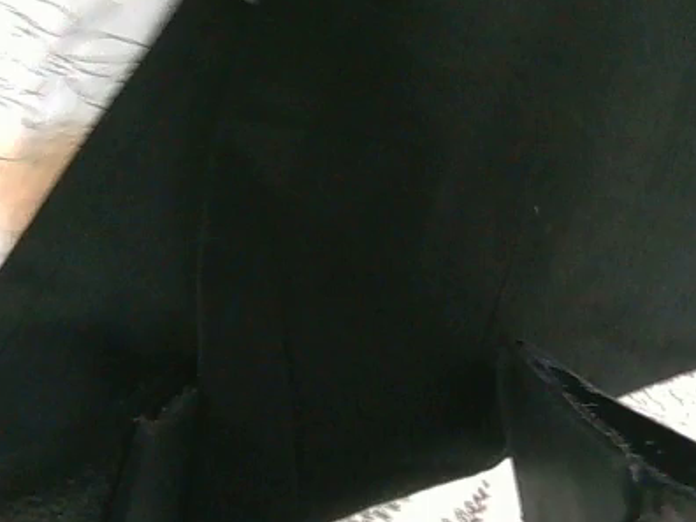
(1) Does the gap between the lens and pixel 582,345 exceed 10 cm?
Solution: yes
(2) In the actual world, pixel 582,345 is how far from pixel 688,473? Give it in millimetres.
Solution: 78 mm
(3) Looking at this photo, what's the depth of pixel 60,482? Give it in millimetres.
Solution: 77 mm
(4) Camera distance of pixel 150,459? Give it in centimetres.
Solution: 10.0 cm
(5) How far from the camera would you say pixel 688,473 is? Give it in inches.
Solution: 3.0 in
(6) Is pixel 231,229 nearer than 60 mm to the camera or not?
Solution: no
